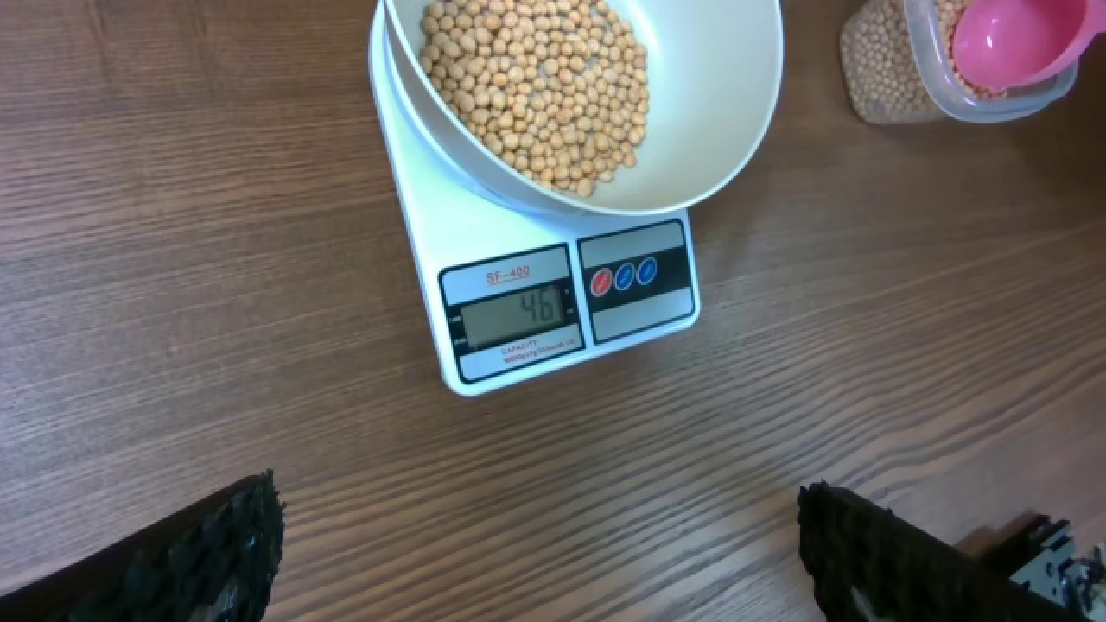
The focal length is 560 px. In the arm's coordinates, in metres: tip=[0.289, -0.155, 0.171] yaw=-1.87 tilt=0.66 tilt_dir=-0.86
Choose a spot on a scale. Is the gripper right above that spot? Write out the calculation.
Scale: pixel (555, 287)
Where the gripper would land: (404, 414)
Offset right in the image ≈ 0.069 m
Offset up in the image ≈ 0.062 m
Image right, in the arm's axes = (cos(yaw), sin(yaw)) = (cos(-1.87), sin(-1.87)) = (-0.295, -0.956)
Image up, in the arm's axes = (-sin(yaw), cos(yaw)) = (0.956, -0.295)
Move = offset right × image right + offset up × image up = 0.069 × (-0.295, -0.956) + 0.062 × (0.956, -0.295) = (0.039, -0.084) m
Goal = tip + move = (0.289, -0.155) + (0.039, -0.084) = (0.328, -0.239) m
Length of the move = √(0.039² + (-0.084)²) = 0.093 m
Lined up (within 0.02 m)? 0.093 ≥ 0.02, so no
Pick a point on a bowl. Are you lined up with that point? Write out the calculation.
Bowl: pixel (712, 40)
Where the gripper would land: (404, 414)
Offset right in the image ≈ 0.125 m
Offset up in the image ≈ 0.175 m
Image right, in the arm's axes = (cos(yaw), sin(yaw)) = (cos(-1.87), sin(-1.87)) = (-0.295, -0.956)
Image up, in the arm's axes = (-sin(yaw), cos(yaw)) = (0.956, -0.295)
Move = offset right × image right + offset up × image up = 0.125 × (-0.295, -0.956) + 0.175 × (0.956, -0.295) = (0.130, -0.171) m
Goal = tip + move = (0.289, -0.155) + (0.130, -0.171) = (0.419, -0.326) m
Length of the move = √(0.130² + (-0.171)²) = 0.215 m
Lined up (within 0.02 m)? 0.215 ≥ 0.02, so no
